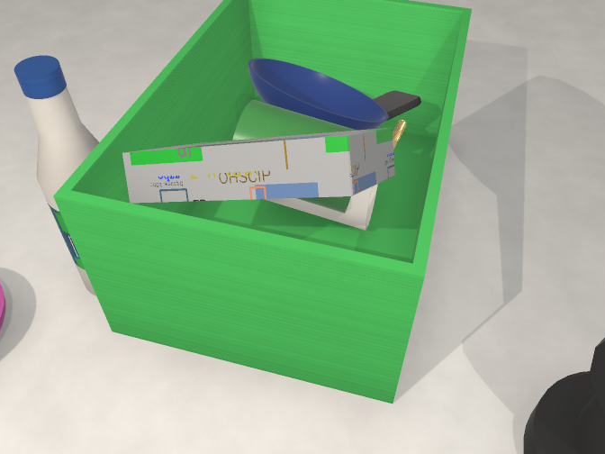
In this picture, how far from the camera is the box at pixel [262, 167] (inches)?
Roughly 14.3 inches from the viewpoint.
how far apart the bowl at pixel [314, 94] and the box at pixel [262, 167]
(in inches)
It comes to 11.6 inches.
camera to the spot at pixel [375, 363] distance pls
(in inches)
Roughly 17.1 inches.
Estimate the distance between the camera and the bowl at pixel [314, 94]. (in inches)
It's roughly 24.9 inches from the lens.
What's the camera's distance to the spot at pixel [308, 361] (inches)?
Roughly 18.2 inches from the viewpoint.
